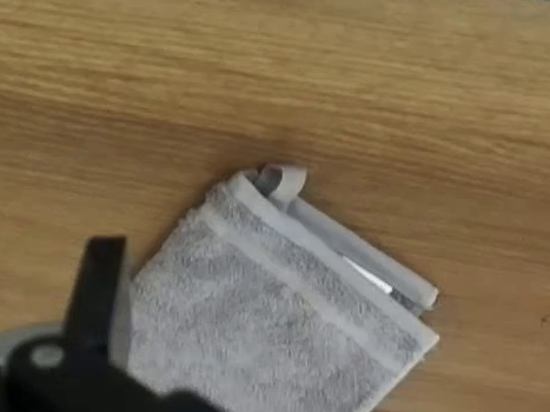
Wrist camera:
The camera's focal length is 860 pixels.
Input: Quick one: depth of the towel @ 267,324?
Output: around 0.553 m
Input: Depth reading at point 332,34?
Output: around 0.501 m
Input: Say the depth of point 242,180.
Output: around 0.520 m
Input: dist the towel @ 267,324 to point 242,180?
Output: around 0.097 m
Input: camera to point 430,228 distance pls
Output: around 0.543 m
